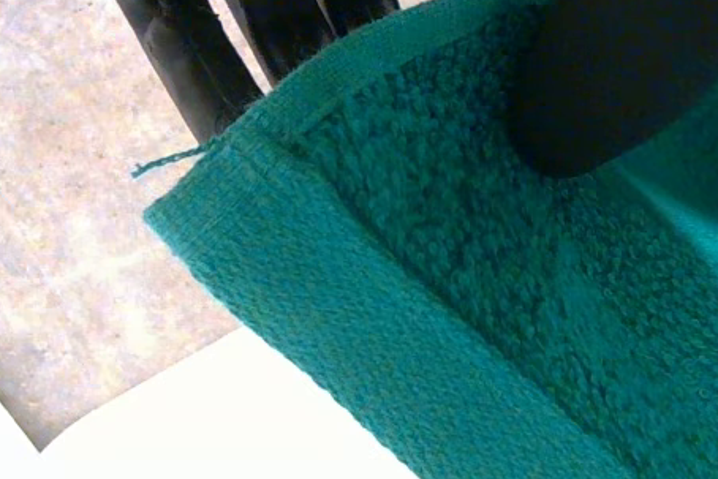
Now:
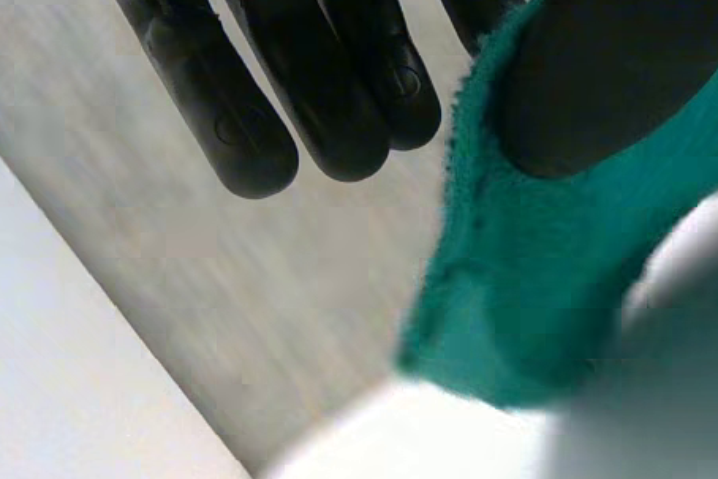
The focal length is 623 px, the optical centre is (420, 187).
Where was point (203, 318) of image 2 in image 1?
out of view
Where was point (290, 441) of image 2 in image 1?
[80, 407]
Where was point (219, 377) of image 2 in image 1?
[7, 338]
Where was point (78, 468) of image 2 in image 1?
out of view
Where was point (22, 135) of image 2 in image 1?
out of view
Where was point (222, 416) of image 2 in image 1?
[6, 379]
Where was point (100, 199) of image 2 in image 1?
out of view
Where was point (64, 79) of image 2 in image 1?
out of view
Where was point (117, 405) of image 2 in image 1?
out of view
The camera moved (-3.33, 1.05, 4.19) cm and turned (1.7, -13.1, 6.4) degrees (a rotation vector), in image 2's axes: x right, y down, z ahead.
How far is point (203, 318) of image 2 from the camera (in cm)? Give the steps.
In image 1: out of view, so can't triangulate
Estimated depth ≈ 61.4 cm
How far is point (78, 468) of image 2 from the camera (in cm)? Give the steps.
In image 1: out of view, so can't triangulate
Estimated depth ≈ 44.4 cm
